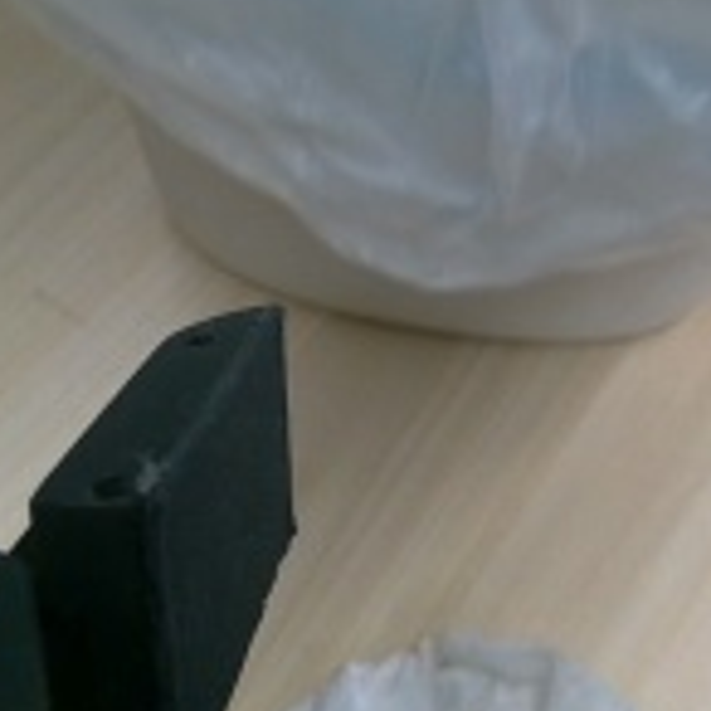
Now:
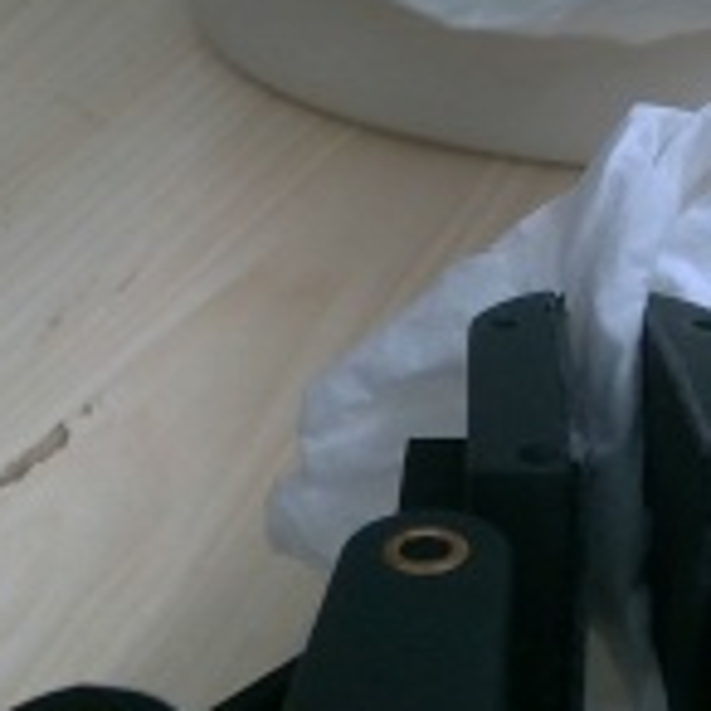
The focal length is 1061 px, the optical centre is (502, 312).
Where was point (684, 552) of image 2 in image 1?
on the gripper
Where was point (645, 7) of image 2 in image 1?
[605, 252]
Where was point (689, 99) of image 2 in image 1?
[649, 286]
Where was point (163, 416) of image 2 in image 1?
hidden
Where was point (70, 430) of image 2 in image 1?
hidden
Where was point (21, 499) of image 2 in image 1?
out of view
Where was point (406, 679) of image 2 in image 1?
on the gripper
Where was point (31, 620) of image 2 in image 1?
out of view
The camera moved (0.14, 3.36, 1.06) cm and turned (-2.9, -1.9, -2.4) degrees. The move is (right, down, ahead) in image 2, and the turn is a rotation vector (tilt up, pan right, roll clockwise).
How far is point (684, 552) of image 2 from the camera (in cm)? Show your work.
Match in image 1: it moves with the camera, so can't triangulate
Depth by eye: about 8.3 cm
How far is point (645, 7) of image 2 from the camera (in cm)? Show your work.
Match in image 1: (605, 252)
Lens distortion: small
Corrected for the turn = (605, 252) rotated by (2.9, 1.9, 2.4) degrees = (645, 203)
Shift in y = 203 - 7 = 196 px
Pixels from centre = 203 - 312 = -109 px
Depth = (focal length * move down - pixels from centre * move ahead) / shift = (1061 * 3.36 - (-109) * 1.06) / 196 = (3564.96 - (-115.54)) / 196 = 3680.5 / 196 = 18.8 cm
